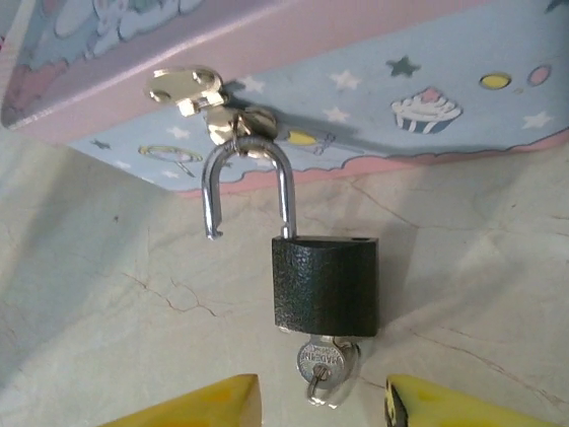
1. With col = 1 - int(2 * x / width), which index would the tin at (422, 91) get, column 0 or column 1?
column 0
2. Is it true that the part of the tin at (422, 91) is anywhere but the left half of the image?
yes
